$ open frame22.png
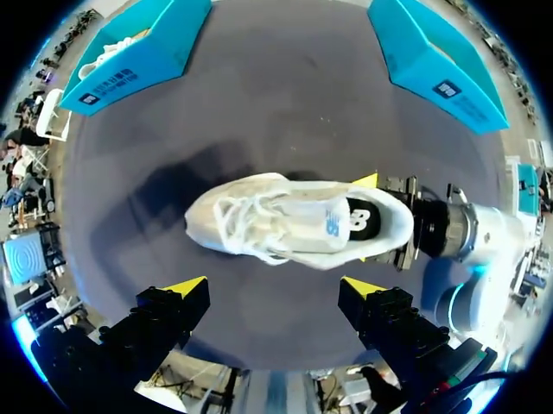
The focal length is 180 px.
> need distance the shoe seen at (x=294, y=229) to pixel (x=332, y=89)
It's about 24.7 cm.
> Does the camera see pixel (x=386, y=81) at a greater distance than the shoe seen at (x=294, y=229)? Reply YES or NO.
YES
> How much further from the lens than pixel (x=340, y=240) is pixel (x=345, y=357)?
About 12.6 cm further away.
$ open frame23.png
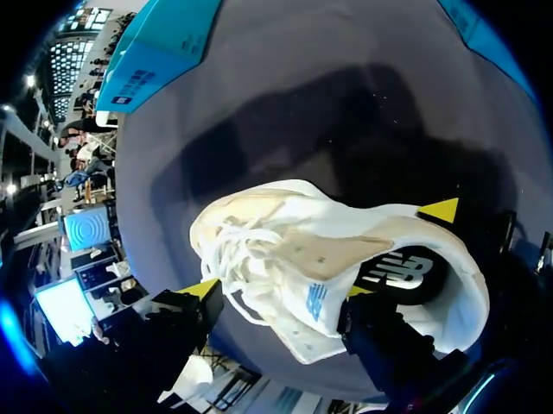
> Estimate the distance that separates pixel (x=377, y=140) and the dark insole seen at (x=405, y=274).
It's about 12.0 cm.
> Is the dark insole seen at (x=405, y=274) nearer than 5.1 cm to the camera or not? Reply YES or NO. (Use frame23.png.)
NO
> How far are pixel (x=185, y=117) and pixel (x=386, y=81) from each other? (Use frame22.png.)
Roughly 38.5 cm.
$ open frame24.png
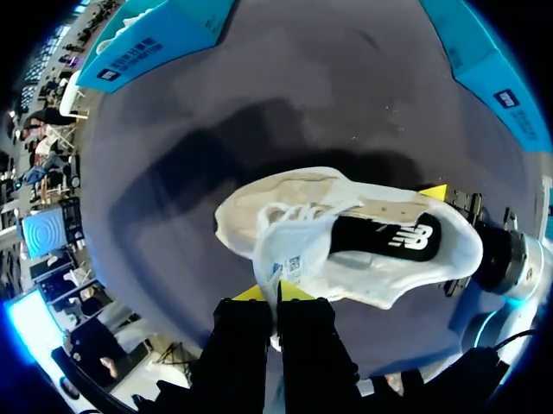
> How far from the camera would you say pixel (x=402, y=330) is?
Maybe 21.9 cm.
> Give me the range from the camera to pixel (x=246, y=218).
The camera is 16.4 cm from pixel (x=246, y=218).
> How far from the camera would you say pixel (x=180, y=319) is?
Estimated at 31.9 cm.
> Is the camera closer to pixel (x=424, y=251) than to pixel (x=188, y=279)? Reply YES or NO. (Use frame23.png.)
YES
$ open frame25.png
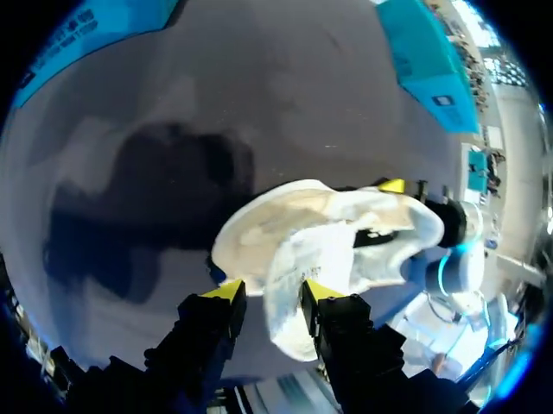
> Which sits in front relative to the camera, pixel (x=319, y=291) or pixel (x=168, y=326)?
pixel (x=319, y=291)
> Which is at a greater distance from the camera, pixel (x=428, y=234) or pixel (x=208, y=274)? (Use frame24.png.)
It's pixel (x=208, y=274).
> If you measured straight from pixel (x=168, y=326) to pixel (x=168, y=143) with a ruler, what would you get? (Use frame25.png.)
It comes to 23.3 cm.
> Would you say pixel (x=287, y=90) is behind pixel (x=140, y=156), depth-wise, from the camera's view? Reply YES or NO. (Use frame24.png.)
NO
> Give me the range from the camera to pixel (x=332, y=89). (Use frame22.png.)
Estimated at 24.7 cm.
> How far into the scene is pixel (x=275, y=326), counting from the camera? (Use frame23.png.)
Estimated at 10.5 cm.
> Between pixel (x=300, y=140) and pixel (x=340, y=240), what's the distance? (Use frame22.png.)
It comes to 16.2 cm.
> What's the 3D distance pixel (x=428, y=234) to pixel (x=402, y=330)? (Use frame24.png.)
20.9 cm or so.
